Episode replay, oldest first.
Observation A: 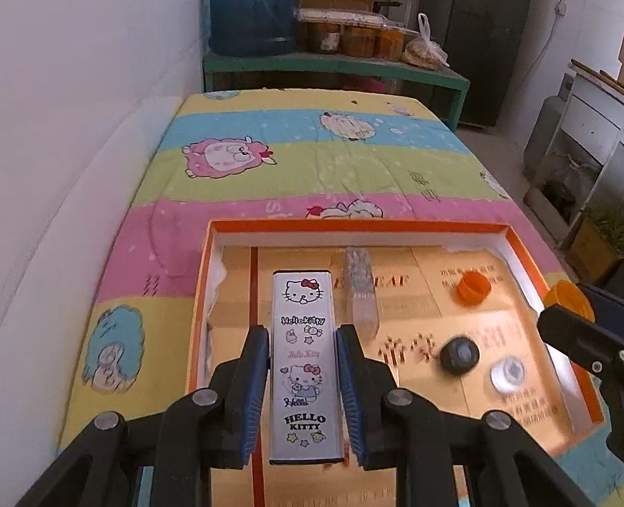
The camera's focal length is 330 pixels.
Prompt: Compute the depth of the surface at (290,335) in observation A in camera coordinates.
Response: approximately 119 mm

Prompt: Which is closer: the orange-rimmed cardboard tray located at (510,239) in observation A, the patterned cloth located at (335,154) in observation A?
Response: the orange-rimmed cardboard tray

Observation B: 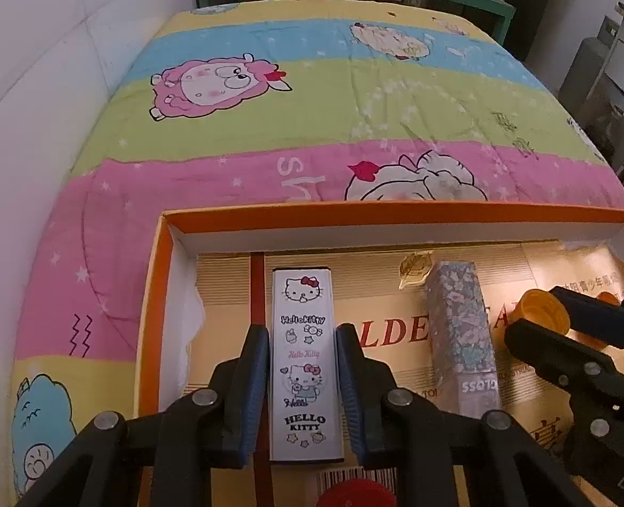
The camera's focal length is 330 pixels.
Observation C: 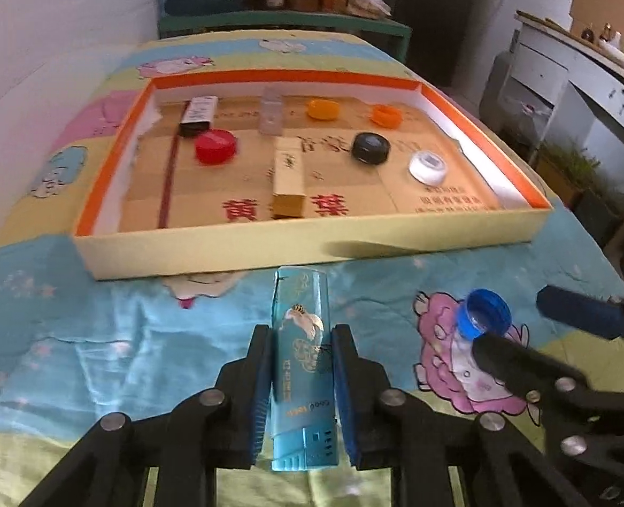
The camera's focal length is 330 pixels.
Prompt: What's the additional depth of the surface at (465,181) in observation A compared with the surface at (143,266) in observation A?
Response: approximately 155 mm

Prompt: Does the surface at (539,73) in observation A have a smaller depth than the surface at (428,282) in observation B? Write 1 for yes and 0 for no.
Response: 0

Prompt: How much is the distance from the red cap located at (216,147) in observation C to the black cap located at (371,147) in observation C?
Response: approximately 112 mm

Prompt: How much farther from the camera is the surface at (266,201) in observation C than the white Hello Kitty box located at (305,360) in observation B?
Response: 87 mm

